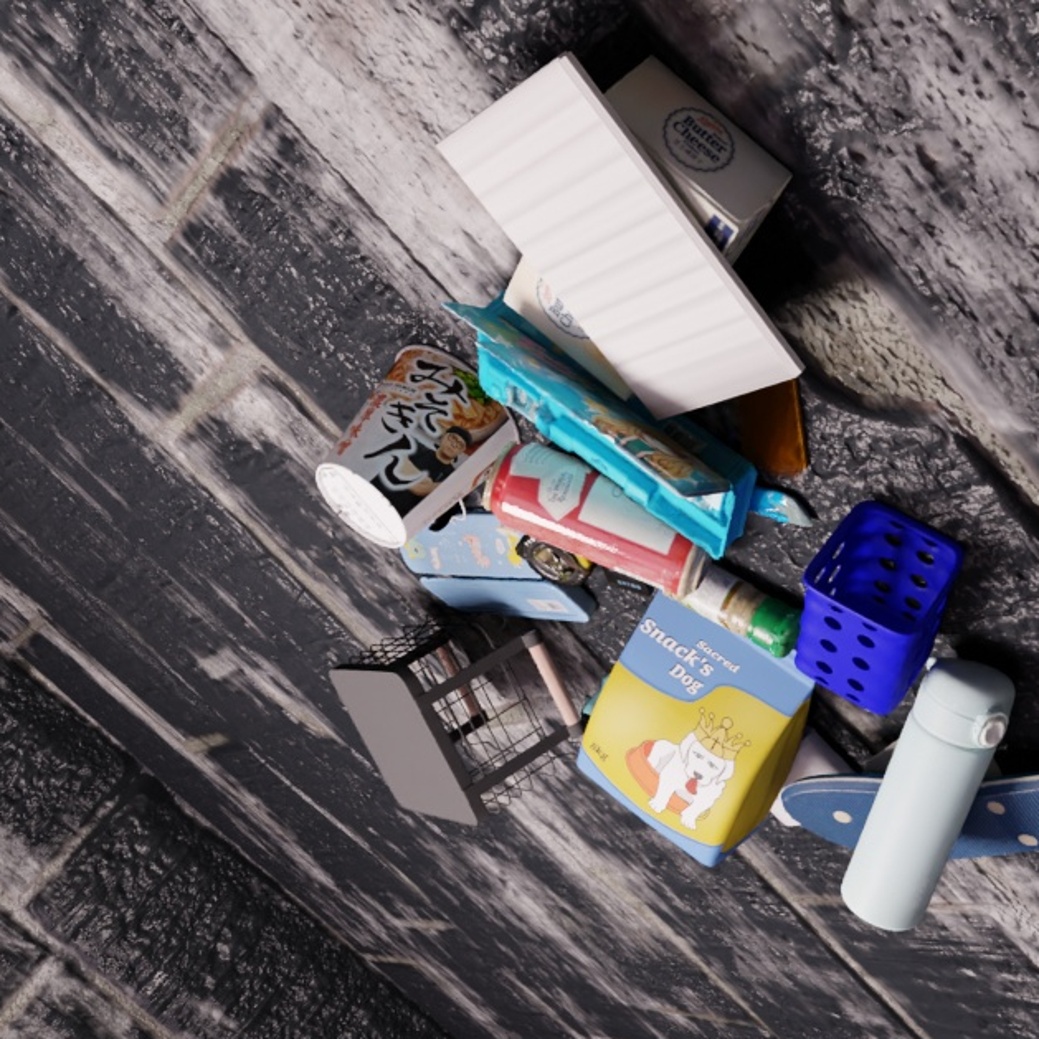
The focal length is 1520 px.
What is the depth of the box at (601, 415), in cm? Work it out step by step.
Edges: (446, 306), (746, 519)
Actual size ≈ 24.7 cm
Apparent size = √((746 − 446)² + (519 − 306)²) = 368 px
Distance = focal length × actual size / apparent size = 1520 × 24.7 / 368 = 102.0 cm
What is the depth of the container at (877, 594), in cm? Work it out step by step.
Edges: (914, 518), (829, 691)
Actual size ≈ 13.0 cm
Apparent size = √((914 − 829)² + (691 − 518)²) = 193 px
Distance = focal length × actual size / apparent size = 1520 × 13.0 / 193 = 102.4 cm
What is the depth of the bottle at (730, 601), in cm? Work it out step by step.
Edges: (682, 578), (797, 638)
Actual size ≈ 9.9 cm
Apparent size = √((797 − 682)² + (638 − 578)²) = 130 px
Distance = focal length × actual size / apparent size = 1520 × 9.9 / 130 = 115.8 cm
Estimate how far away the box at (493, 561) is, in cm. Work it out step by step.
Edges: (454, 513), (587, 622)
Actual size ≈ 15.4 cm
Apparent size = √((587 − 454)² + (622 − 513)²) = 172 px
Distance = focal length × actual size / apparent size = 1520 × 15.4 / 172 = 136.1 cm
